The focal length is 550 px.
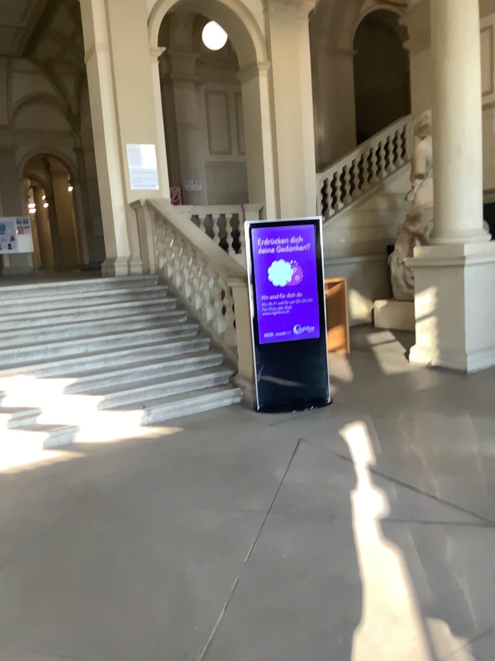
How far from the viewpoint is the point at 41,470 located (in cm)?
411

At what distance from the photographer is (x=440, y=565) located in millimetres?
2568

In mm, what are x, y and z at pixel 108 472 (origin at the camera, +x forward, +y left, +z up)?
(3961, 1003, -1082)

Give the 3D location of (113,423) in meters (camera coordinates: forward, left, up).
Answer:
(4.98, 1.21, -0.91)

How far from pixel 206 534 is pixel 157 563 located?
339 mm

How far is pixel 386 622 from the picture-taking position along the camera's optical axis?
221 cm

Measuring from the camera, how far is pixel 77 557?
2836 millimetres

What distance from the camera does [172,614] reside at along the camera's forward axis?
2357 mm

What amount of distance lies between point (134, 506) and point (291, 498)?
38.5 inches

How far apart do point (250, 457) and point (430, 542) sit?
1594 millimetres

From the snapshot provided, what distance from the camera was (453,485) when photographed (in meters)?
3.39

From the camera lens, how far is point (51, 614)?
7.87ft

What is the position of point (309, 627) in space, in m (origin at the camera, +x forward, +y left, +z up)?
(2.23, -0.26, -1.24)

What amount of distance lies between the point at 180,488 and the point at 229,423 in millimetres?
1396

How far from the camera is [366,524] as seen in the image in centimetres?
300

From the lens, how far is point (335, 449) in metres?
4.12
